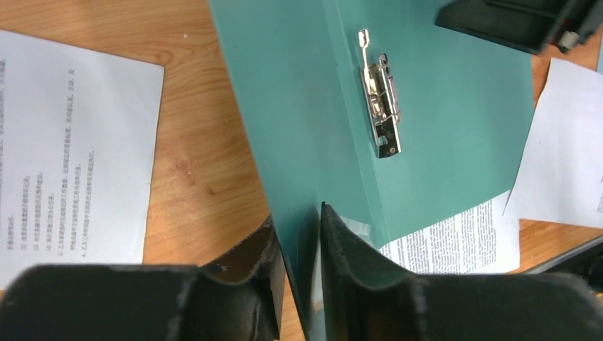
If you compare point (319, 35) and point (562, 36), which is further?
point (319, 35)

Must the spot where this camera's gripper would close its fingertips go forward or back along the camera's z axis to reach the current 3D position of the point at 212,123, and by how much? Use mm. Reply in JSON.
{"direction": "forward", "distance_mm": 132}

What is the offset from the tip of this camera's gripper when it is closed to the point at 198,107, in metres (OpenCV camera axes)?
(-0.096, -0.076, 0.125)

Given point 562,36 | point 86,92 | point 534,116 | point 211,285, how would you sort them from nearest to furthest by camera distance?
point 211,285, point 562,36, point 86,92, point 534,116

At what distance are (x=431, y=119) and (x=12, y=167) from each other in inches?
15.52

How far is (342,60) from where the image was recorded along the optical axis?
0.301m

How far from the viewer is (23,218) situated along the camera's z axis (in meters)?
0.253

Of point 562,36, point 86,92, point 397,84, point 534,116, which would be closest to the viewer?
point 562,36

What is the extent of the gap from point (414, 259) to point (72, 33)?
0.411 metres

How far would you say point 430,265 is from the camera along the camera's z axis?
393 millimetres

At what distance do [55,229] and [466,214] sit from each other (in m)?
0.441

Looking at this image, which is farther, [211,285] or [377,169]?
[377,169]

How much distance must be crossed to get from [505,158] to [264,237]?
39.7 centimetres

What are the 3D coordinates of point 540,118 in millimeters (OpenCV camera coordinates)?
(302, -71, 393)

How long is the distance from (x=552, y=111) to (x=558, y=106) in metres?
0.011

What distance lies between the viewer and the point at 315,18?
0.274 m

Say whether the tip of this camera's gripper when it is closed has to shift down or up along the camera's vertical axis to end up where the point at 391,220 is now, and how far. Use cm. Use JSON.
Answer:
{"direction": "down", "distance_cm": 3.8}

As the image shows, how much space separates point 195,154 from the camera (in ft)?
0.928

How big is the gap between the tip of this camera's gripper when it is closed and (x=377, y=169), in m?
0.208

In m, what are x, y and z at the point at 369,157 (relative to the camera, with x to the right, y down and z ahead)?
(0.068, -0.018, 0.334)

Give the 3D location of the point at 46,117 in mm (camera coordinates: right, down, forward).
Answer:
(-208, -45, 243)

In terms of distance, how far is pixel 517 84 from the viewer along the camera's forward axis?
1.214 ft

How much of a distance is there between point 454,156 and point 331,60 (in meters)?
0.190

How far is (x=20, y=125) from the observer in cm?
23.9

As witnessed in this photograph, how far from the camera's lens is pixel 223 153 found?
0.290m

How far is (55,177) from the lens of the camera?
254mm

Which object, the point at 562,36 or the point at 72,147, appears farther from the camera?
the point at 72,147
